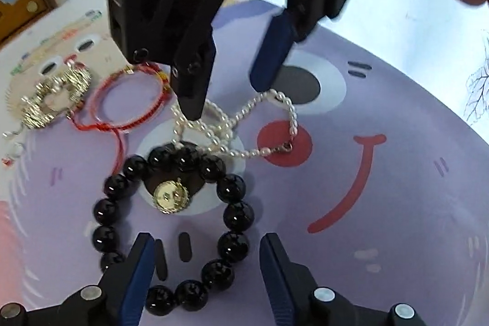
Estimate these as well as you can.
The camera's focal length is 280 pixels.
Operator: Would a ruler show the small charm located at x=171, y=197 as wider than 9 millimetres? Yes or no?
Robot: Yes.
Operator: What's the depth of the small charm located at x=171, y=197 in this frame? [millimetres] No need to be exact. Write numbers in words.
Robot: One hundred fifty-one millimetres.
